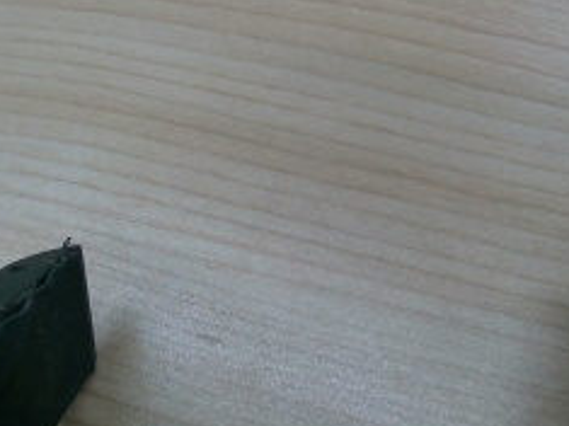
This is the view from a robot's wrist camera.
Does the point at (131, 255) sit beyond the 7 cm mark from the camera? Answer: yes
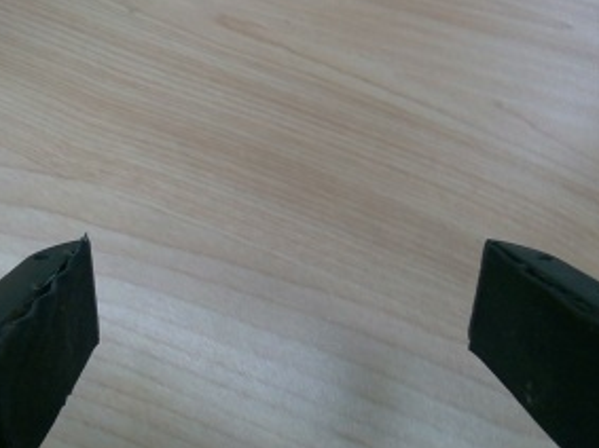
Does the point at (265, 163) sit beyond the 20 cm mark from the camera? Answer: no
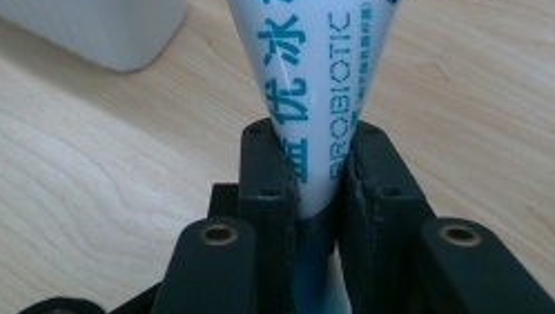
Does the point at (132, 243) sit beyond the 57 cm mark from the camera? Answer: no
